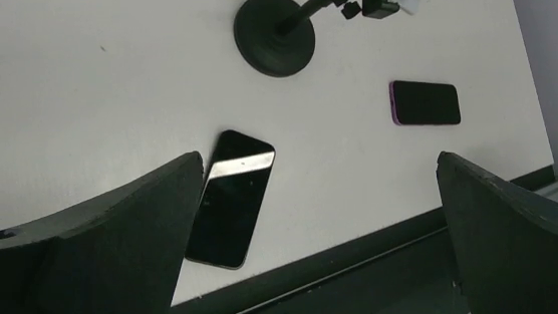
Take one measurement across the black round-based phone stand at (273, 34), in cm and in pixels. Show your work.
True size ≈ 10.7 cm
Edges: (249, 0), (299, 70)
Apparent size = √((299 - 249)² + (70 - 0)²) = 86 px
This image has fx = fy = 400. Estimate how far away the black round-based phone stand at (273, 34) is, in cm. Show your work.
Depth = focal length × true size / apparent size = 400 × 10.7 / 86 = 49.8 cm
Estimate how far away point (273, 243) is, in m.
0.464
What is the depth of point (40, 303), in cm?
6.5
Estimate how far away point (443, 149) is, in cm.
64.7
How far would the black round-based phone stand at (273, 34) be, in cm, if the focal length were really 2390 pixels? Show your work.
Depth = focal length × true size / apparent size = 2390 × 10.7 / 86 = 297.4 cm
